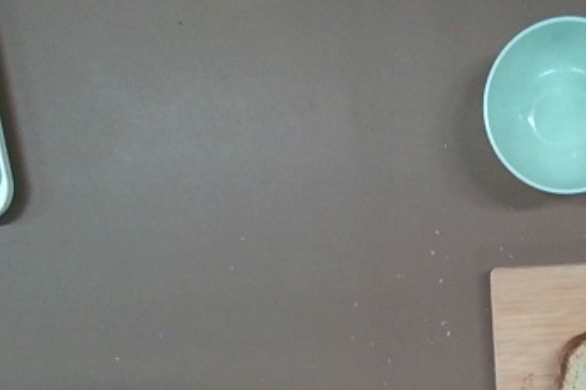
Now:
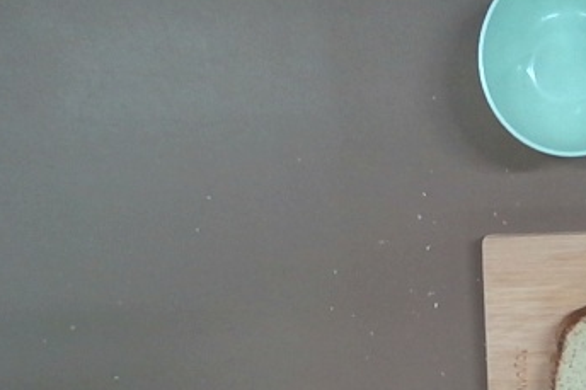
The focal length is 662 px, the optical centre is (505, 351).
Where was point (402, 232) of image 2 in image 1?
[417, 266]
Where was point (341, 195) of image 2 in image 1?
[362, 233]
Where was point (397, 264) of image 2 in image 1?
[413, 296]
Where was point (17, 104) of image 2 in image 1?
[78, 160]
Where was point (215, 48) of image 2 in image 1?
[251, 107]
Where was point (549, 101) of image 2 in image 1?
[548, 146]
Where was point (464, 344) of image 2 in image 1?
[474, 370]
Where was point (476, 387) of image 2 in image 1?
out of view
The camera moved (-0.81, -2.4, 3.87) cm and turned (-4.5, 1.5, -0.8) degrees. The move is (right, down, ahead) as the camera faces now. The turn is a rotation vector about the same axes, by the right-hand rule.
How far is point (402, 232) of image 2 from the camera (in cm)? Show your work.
In image 1: (417, 266)
Lens distortion: small
Corrected for the turn = (417, 266) rotated by (4.5, -1.5, 0.8) degrees = (400, 211)
Disparity in y = 211 - 232 = -21 px
Pixels from centre = 211 - 351 = -140 px
Depth = (focal length * move down - pixels from centre * move ahead) / disparity = (662 * (-2.4) - (-140) * 3.87) / (-21) = (-1588.8 - (-541.8)) / (-21) = -1047 / (-21) = 49.9 cm
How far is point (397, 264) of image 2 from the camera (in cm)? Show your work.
In image 1: (413, 296)
Lens distortion: small
Corrected for the turn = (413, 296) rotated by (4.5, -1.5, 0.8) degrees = (395, 241)
Disparity in y = 241 - 264 = -23 px
Pixels from centre = 241 - 351 = -110 px
Depth = (focal length * move down - pixels from centre * move ahead) / disparity = (662 * (-2.4) - (-110) * 3.87) / (-23) = (-1588.8 - (-425.7)) / (-23) = -1163.1 / (-23) = 50.6 cm
